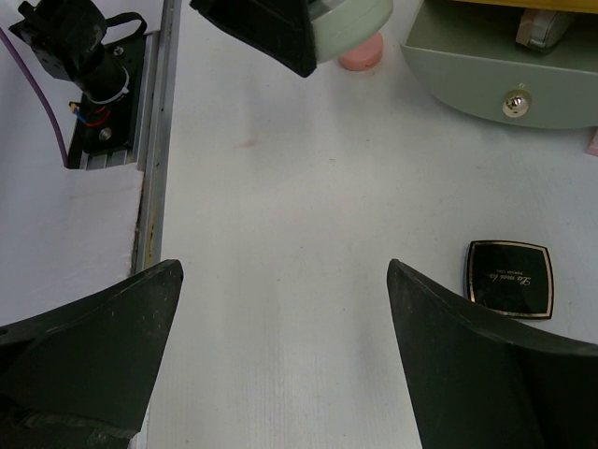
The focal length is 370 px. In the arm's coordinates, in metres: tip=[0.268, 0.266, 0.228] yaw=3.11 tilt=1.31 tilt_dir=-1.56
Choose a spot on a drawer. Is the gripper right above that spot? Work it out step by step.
Drawer: pixel (505, 75)
Going straight down, the gripper lands at: (333, 338)
Gap right in the image ≈ 0.162 m
Gap up in the image ≈ 0.197 m
Image right, in the arm's axes = (cos(yaw), sin(yaw)) = (cos(3.11), sin(3.11)) = (-1.000, 0.032)
Image up, in the arm's axes = (-sin(yaw), cos(yaw)) = (-0.032, -1.000)
Move = gap right × image right + gap up × image up = 0.162 × (-1.000, 0.032) + 0.197 × (-0.032, -1.000) = (-0.168, -0.192) m
Target = tip + move = (0.268, 0.266) + (-0.168, -0.192) = (0.100, 0.074) m
Length of the move = √((-0.168)² + (-0.192)²) = 0.255 m
Lined up (within 0.02 m)? 0.255 ≥ 0.02, so no
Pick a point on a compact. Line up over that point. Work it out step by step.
Compact: pixel (509, 278)
Going straight down, the gripper lands at: (333, 338)
Gap right in the image ≈ 0.153 m
Gap up in the image ≈ 0.042 m
Image right, in the arm's axes = (cos(yaw), sin(yaw)) = (cos(3.11), sin(3.11)) = (-1.000, 0.032)
Image up, in the arm's axes = (-sin(yaw), cos(yaw)) = (-0.032, -1.000)
Move = gap right × image right + gap up × image up = 0.153 × (-1.000, 0.032) + 0.042 × (-0.032, -1.000) = (-0.154, -0.037) m
Target = tip + move = (0.268, 0.266) + (-0.154, -0.037) = (0.114, 0.229) m
Length of the move = √((-0.154)² + (-0.037)²) = 0.158 m
Already lined up (within 0.02 m)? 0.158 ≥ 0.02, so no
